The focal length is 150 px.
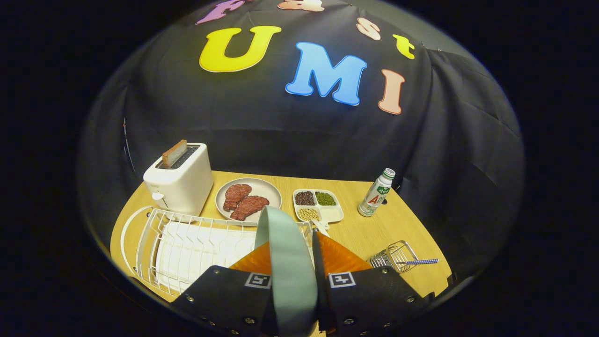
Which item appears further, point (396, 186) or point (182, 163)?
point (396, 186)

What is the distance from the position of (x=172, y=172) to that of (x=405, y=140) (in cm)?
108.3

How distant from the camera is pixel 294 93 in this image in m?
0.530

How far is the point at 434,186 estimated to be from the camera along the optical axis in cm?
66.6

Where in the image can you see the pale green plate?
(288,262)

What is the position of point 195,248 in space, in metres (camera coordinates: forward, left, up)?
(0.239, 0.244, -0.190)

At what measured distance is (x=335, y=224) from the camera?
0.428m

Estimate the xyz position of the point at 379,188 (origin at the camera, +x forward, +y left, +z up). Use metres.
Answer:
(0.417, -0.225, -0.047)

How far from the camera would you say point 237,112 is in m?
0.509

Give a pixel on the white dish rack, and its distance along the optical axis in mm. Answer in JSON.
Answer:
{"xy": [187, 243], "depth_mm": 239}

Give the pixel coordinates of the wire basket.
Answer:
[395,255]

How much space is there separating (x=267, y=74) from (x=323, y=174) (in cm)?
60.1

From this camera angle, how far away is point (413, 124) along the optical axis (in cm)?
73.1

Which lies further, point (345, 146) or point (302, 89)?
point (345, 146)

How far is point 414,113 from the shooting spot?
0.691m

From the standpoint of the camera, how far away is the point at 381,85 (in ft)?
1.904

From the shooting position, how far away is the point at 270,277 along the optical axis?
0.214 feet

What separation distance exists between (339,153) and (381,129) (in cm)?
28.6

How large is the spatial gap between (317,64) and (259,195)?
633mm

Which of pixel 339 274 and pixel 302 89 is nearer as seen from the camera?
pixel 339 274
